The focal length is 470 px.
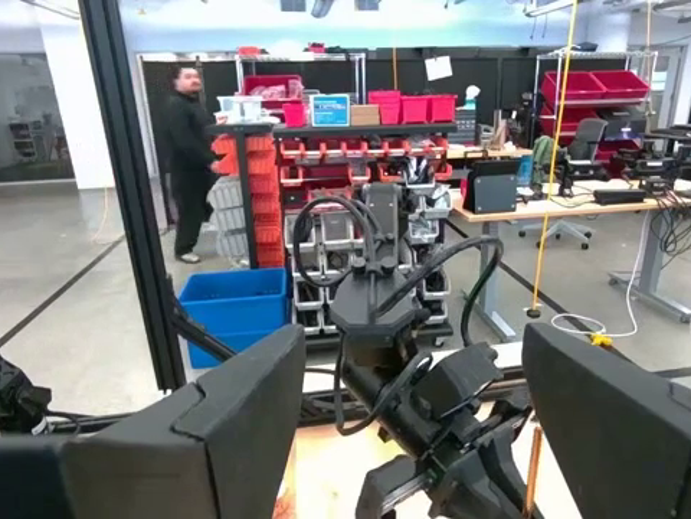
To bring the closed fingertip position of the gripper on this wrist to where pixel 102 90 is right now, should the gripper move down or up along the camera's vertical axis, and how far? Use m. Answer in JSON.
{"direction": "up", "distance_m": 0.230}

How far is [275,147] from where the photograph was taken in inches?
98.24

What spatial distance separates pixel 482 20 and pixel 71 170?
497.3cm

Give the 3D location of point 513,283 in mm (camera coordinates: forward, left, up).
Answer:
(3417, -1253, -177)

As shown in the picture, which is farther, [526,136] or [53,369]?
[526,136]

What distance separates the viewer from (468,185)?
2391 mm

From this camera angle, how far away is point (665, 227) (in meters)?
2.72

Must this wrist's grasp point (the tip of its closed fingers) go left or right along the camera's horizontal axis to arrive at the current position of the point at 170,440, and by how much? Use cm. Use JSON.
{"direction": "left", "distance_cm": 3.7}

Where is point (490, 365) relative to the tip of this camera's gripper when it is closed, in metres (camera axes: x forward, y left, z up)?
(0.244, -0.096, -0.062)

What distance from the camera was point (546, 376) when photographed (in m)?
0.09

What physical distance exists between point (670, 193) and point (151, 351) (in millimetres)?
2863

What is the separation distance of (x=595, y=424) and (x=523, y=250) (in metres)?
4.25

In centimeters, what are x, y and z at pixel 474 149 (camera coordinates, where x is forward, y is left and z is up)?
(443.0, -124.2, 105.8)

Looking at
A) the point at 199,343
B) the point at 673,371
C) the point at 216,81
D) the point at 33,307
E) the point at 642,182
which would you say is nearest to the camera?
the point at 199,343

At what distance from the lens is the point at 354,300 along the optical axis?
366mm

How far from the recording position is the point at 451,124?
7.563ft

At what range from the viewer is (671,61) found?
494.0cm

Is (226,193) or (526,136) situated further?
(526,136)

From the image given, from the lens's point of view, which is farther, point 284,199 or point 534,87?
point 534,87

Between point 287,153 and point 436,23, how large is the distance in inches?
137.41

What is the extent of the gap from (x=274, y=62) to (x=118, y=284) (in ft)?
7.73

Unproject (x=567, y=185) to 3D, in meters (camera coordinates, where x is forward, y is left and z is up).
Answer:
(2.690, -1.317, 0.438)

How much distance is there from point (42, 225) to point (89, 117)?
132.1 centimetres

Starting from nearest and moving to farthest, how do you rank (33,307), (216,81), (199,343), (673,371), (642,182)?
(199,343) < (673,371) < (642,182) < (33,307) < (216,81)

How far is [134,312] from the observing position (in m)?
3.15

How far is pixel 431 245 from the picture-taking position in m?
2.47

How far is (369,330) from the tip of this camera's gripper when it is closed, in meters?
0.24
